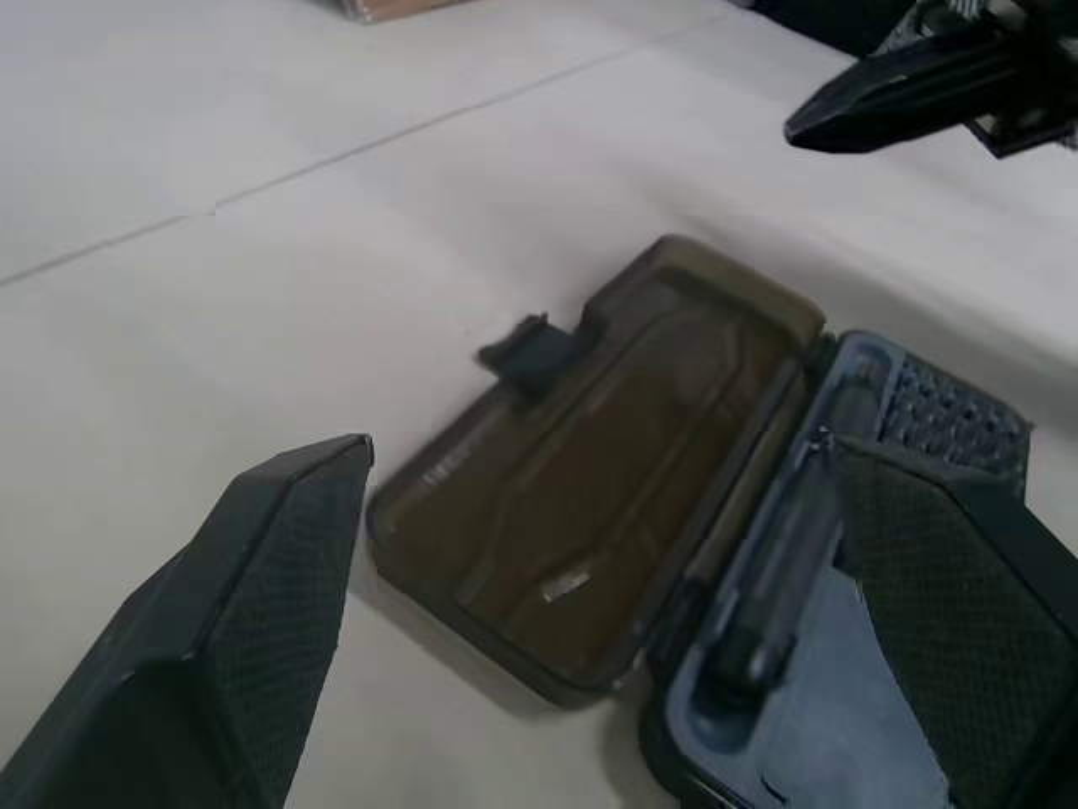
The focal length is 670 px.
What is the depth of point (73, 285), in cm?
22.4
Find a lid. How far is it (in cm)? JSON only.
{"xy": [544, 526], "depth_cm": 18.8}
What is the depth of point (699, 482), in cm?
21.0
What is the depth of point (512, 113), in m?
0.380
